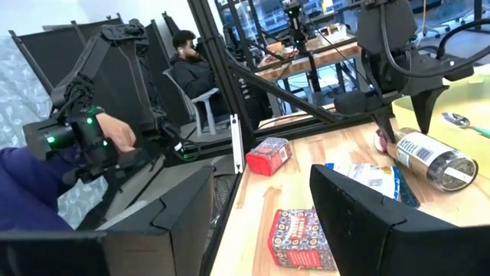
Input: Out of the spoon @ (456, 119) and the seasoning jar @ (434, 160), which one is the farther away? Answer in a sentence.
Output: Between the spoon @ (456, 119) and the seasoning jar @ (434, 160), the more distant from the lens is the spoon.
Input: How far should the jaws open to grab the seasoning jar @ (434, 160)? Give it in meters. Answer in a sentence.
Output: The width across the seasoning jar @ (434, 160) works out to 0.050 meters.
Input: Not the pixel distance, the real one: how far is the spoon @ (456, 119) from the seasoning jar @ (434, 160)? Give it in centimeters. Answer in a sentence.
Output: The Euclidean distance from the spoon @ (456, 119) to the seasoning jar @ (434, 160) measures 18.7 centimeters.
